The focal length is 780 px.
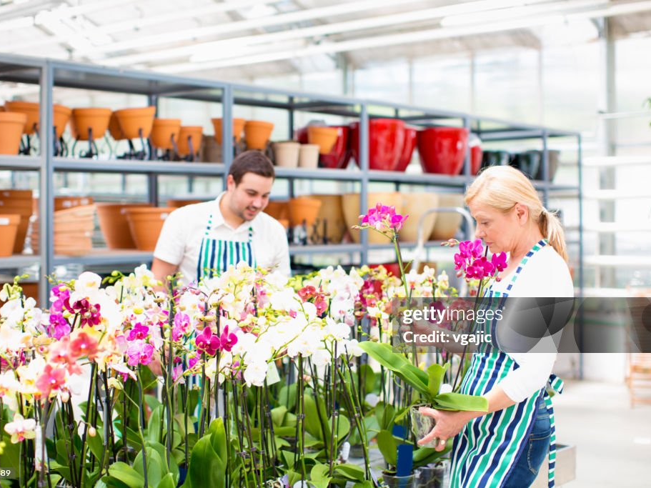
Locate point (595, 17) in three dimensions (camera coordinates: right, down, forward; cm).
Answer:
(253, -212, 733)

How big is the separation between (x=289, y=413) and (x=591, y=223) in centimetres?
599

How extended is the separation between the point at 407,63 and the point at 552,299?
780 centimetres

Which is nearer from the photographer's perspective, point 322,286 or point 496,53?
point 322,286

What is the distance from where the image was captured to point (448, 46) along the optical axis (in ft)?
28.3

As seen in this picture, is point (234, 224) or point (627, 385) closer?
point (234, 224)

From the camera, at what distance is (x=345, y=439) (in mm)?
1848

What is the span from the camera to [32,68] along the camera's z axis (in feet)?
10.8

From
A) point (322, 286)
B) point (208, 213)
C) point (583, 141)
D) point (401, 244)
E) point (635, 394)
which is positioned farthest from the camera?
point (583, 141)

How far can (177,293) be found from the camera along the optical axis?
1.68m

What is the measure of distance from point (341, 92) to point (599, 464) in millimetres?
6112

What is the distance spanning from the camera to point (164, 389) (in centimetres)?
170

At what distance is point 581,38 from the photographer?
297 inches

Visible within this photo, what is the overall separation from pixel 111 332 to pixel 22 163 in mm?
2205

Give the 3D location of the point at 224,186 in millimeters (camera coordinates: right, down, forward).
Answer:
(-547, -308, 4200)

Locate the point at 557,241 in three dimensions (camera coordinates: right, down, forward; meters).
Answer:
(0.51, -0.01, 1.72)

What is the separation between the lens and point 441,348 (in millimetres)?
1815

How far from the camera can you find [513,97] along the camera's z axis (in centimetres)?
816

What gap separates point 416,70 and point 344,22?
128 cm

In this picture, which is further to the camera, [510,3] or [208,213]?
[510,3]

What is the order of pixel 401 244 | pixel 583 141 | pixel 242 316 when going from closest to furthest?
1. pixel 242 316
2. pixel 401 244
3. pixel 583 141

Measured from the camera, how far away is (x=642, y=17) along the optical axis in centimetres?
712

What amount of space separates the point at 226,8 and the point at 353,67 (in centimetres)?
294
